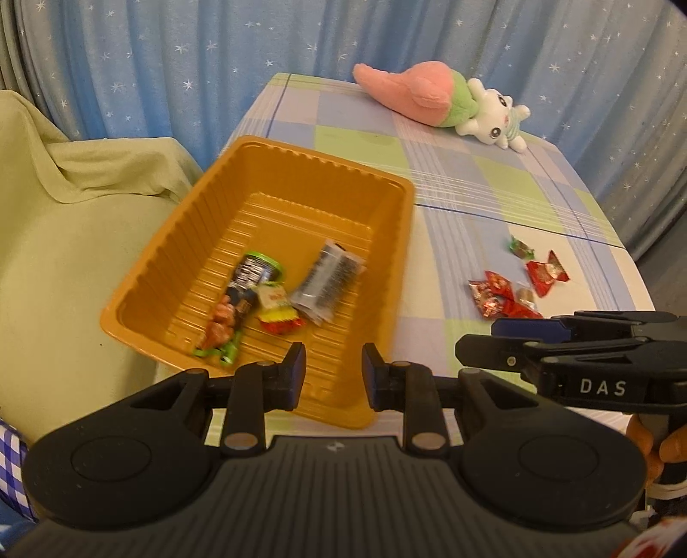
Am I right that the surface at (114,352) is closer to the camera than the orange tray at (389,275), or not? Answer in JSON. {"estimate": false}
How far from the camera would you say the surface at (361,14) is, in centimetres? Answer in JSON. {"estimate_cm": 56.8}
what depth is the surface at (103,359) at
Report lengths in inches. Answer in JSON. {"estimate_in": 20.7}
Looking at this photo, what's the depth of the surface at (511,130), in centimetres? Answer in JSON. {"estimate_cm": 57.1}
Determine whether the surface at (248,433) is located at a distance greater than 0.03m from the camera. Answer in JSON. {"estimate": true}
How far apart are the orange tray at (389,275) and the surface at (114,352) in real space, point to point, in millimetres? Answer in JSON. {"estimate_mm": 601}
